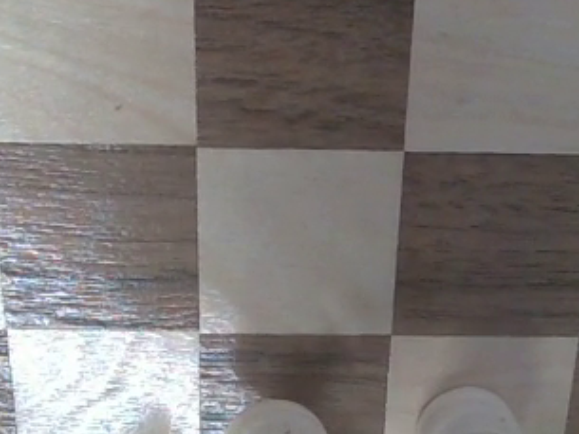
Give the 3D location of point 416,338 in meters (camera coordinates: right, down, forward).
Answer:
(0.020, 0.019, 0.119)

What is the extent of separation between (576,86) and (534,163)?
0.49 inches

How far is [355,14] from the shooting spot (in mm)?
105

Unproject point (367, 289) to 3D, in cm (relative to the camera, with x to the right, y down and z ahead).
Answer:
(1.2, 1.1, 11.6)

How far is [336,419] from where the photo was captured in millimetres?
123

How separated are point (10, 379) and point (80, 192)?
34mm

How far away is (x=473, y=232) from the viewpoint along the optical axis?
11.4 cm

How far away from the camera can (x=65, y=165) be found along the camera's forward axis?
4.30 inches

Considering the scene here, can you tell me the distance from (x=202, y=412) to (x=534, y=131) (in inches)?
2.69

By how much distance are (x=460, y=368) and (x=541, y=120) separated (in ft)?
0.136

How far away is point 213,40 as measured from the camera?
0.105 m

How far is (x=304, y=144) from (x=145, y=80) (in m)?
0.025

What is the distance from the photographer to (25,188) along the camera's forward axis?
0.110 m

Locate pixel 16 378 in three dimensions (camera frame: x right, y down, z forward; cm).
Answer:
(-4.4, 2.6, 11.9)

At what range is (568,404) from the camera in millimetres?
123

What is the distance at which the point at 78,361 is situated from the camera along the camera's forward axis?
11.8 cm

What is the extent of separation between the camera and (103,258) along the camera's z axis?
11.4 centimetres

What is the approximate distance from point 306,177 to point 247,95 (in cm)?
1.5
